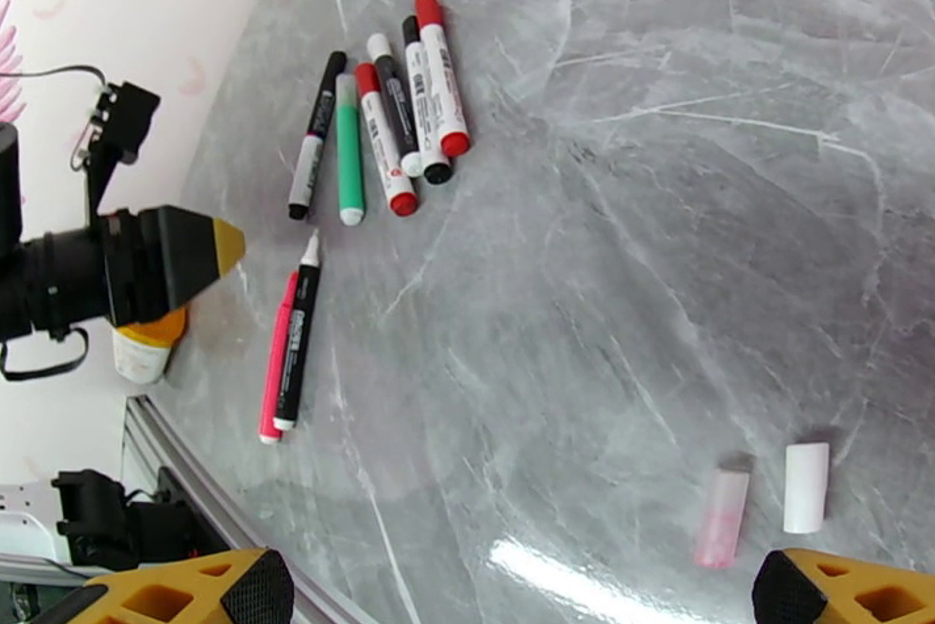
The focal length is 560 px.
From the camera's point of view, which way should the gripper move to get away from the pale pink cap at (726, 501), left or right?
left
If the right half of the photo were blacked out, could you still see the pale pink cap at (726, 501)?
no
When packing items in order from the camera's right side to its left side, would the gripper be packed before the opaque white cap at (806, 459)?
no
